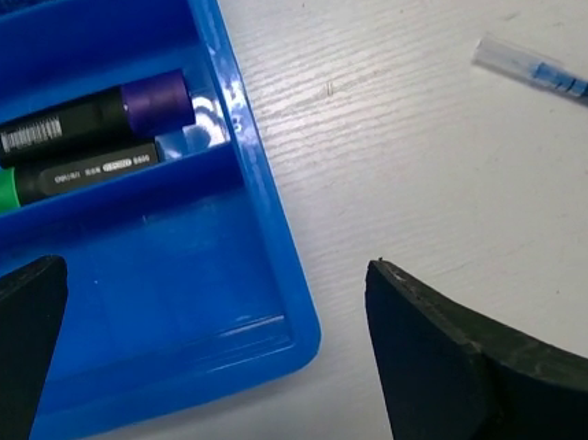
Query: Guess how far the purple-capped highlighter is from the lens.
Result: 26.9 cm
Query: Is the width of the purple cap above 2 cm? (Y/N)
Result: Y
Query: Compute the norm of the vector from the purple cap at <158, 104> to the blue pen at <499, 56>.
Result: 17.5 cm
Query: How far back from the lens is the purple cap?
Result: 27.0 cm
